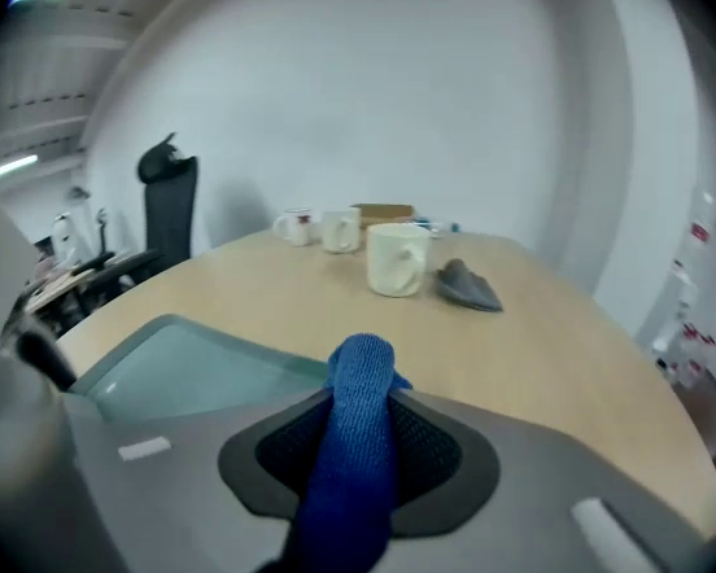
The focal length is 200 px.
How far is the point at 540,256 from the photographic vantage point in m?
0.649

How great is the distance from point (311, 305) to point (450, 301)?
19.1cm

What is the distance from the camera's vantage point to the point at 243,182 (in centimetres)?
86.6

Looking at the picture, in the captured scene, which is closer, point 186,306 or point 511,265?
point 186,306

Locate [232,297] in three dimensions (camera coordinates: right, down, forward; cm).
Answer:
(-19.6, 1.6, 27.7)

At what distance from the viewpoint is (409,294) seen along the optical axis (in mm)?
268

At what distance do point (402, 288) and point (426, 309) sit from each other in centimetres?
4.1

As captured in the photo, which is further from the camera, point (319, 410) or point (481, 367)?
point (481, 367)

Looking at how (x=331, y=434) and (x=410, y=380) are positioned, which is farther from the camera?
(x=410, y=380)

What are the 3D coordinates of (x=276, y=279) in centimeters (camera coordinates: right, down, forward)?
(-14.3, -1.3, 33.2)

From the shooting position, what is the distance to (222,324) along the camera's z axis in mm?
217

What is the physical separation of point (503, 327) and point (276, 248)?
52.6cm

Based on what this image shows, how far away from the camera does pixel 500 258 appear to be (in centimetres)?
42.2

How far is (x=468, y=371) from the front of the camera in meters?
0.152

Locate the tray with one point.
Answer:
(173, 364)

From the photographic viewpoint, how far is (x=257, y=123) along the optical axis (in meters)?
0.715

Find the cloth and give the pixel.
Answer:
(357, 485)

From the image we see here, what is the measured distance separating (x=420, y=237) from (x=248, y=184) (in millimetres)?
1011

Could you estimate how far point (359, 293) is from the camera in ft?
0.926
